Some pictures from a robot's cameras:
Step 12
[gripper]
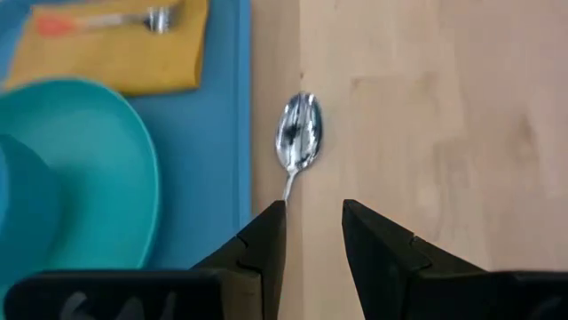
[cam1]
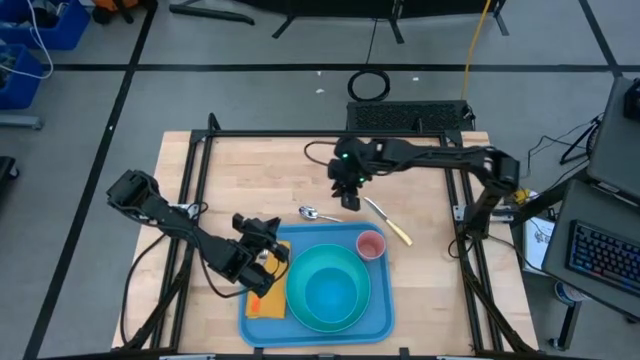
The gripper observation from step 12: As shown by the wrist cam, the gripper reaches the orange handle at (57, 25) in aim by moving up.
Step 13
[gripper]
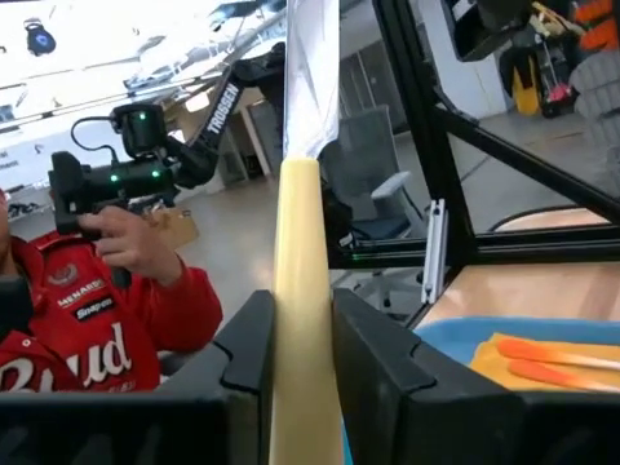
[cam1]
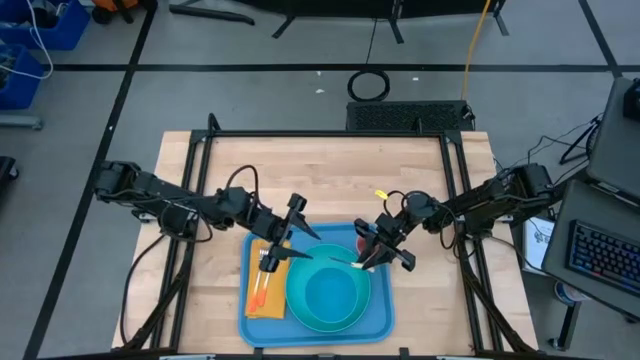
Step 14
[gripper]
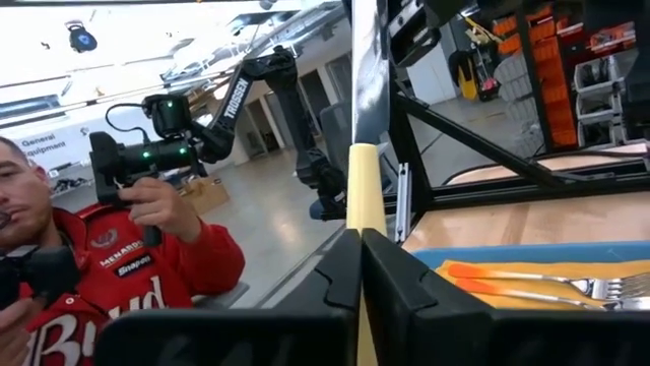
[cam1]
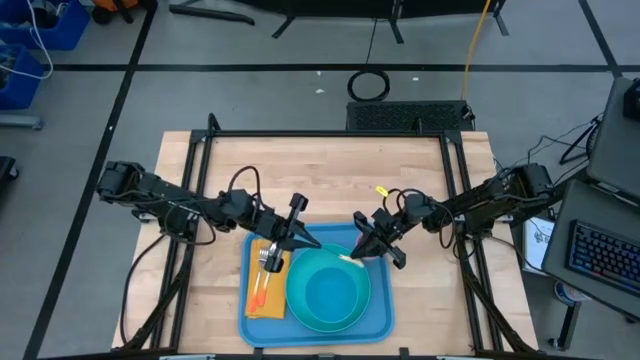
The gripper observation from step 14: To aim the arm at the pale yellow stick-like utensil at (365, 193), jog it 2 mm to the right and 14 mm up.
